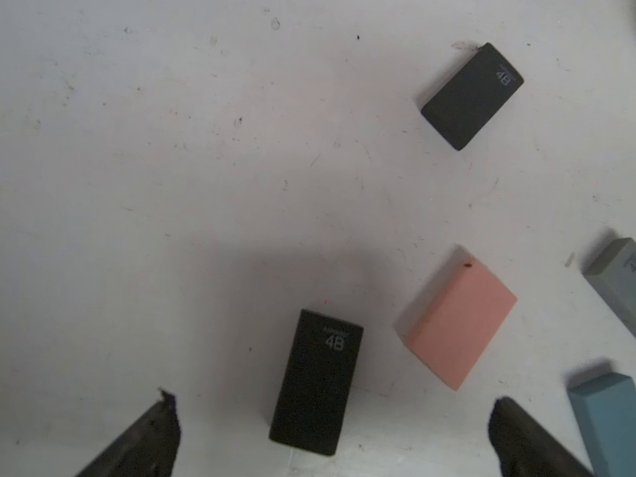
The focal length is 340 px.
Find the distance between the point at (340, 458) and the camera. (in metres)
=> 0.134 m
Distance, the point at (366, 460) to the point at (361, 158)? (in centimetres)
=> 11.5 cm
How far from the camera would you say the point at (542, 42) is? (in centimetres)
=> 16.4 cm
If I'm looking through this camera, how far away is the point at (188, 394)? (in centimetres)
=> 13.3 cm
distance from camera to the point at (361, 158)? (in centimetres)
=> 14.9 cm
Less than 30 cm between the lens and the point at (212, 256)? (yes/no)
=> yes
